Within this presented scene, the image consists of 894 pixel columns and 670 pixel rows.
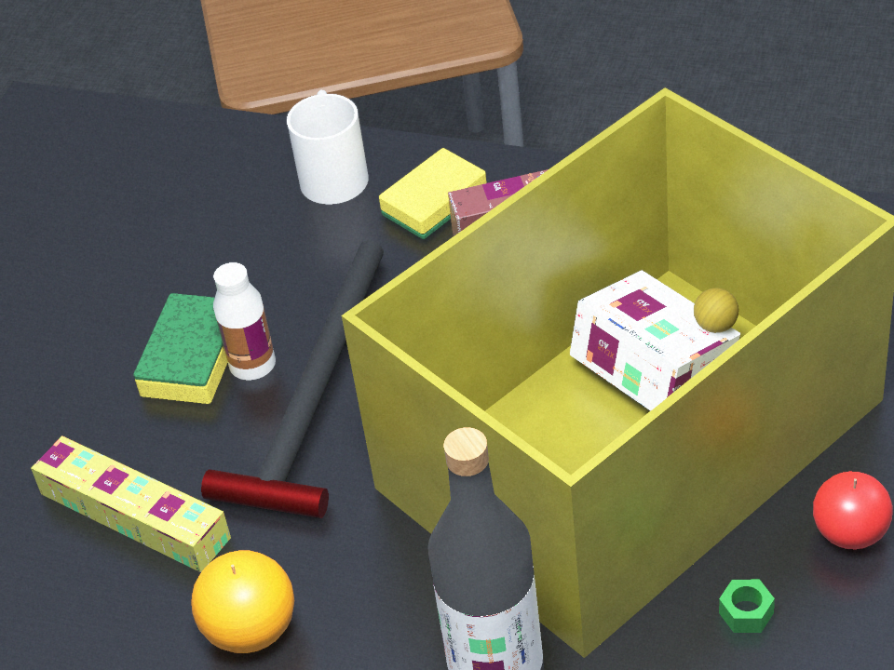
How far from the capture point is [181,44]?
3555mm

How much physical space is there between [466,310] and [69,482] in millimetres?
383

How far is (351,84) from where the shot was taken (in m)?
2.689

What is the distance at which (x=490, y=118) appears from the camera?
3.320 meters

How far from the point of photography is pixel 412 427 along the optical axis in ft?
5.117

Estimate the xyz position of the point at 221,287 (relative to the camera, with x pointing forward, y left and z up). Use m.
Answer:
(1.731, 0.204, 0.043)

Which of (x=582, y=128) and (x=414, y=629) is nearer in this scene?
(x=414, y=629)

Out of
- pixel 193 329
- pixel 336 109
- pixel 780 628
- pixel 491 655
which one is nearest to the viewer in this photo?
pixel 491 655

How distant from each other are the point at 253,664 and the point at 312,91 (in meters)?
1.263

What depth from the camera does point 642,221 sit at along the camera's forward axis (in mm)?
1771

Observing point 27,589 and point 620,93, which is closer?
point 27,589

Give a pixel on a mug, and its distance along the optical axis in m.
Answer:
[328, 148], 1.914 m

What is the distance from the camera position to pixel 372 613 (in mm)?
1606

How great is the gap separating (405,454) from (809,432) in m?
0.347

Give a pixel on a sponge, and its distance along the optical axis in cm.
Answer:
[428,193], 192.5 cm

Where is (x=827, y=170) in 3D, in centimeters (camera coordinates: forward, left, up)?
(314.5, -62.4, 27.0)

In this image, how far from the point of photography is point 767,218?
1679 millimetres

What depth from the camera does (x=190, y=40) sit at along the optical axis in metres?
3.560

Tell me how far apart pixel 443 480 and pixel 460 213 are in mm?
327
